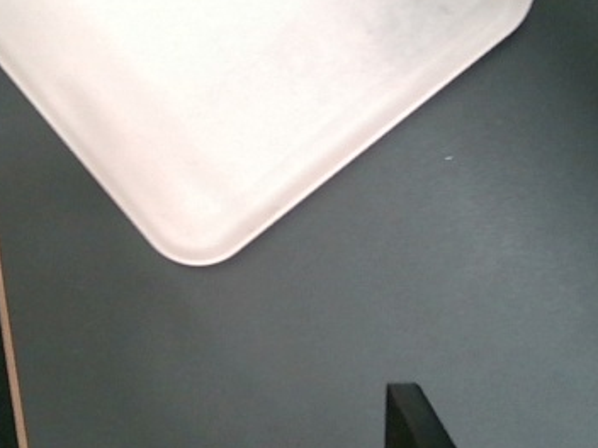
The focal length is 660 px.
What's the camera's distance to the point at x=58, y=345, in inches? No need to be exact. 16 in
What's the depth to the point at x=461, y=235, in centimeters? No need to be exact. 41 cm
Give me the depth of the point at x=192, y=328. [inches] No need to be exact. 16 in
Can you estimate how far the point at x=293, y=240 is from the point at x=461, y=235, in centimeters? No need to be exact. 10 cm
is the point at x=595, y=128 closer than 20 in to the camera yes
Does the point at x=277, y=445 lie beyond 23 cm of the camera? yes
